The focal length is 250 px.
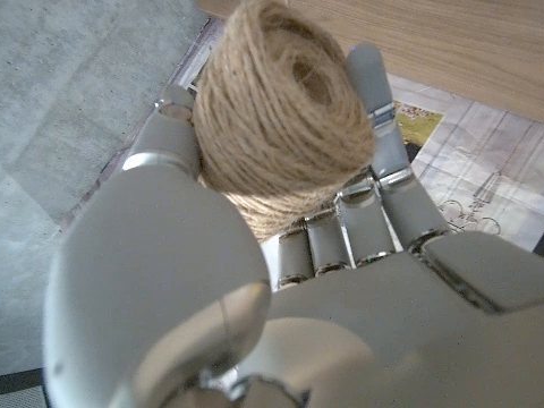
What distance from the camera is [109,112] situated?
34.36 inches

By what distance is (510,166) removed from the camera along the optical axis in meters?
0.38

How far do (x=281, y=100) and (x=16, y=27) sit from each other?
934 mm

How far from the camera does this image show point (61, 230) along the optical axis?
0.93 m

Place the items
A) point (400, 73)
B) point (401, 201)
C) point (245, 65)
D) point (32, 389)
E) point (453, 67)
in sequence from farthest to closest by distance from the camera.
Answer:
1. point (32, 389)
2. point (400, 73)
3. point (453, 67)
4. point (401, 201)
5. point (245, 65)

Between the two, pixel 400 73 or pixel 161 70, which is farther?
pixel 161 70

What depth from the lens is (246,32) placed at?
0.08m

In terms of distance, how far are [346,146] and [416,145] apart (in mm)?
436

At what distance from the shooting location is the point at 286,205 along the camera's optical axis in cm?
9.2

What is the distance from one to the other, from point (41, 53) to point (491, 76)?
102.1 centimetres

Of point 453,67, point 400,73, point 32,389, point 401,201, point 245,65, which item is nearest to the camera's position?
point 245,65

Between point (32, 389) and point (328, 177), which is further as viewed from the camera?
point (32, 389)

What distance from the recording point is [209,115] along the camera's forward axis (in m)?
0.09

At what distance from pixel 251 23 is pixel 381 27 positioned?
1.561ft

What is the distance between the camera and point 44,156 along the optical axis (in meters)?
0.81

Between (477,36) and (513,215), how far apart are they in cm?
23.8

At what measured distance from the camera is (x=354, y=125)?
0.09 m

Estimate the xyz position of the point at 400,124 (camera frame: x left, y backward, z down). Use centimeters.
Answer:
(-24.2, -47.1, -13.8)

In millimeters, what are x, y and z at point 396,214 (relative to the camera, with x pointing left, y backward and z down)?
(-50, -100, 4)

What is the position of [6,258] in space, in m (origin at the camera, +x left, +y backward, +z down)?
(0.894, -0.872, 0.171)

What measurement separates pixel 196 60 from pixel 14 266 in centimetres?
91.2

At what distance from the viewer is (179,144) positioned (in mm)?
83

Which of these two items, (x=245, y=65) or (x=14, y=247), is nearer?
(x=245, y=65)
